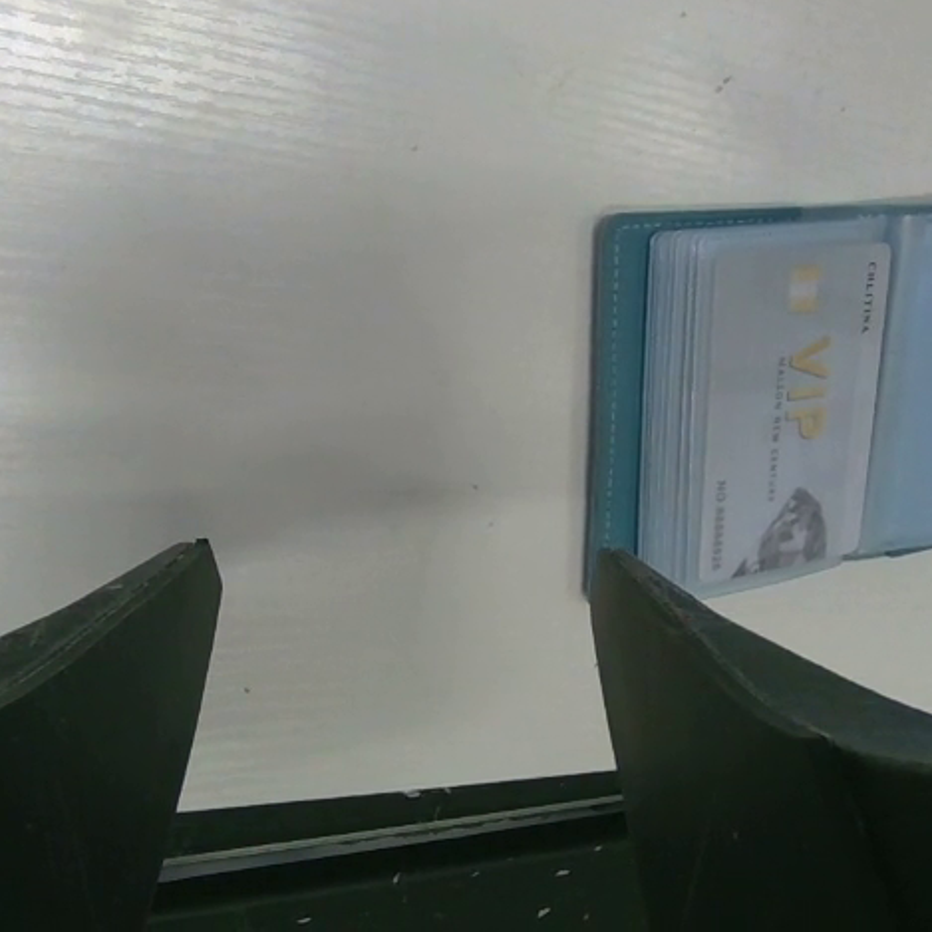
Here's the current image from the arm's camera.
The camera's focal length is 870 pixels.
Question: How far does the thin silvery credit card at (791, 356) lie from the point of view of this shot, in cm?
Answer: About 21.8 cm

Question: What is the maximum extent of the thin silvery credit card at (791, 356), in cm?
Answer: About 8.6 cm

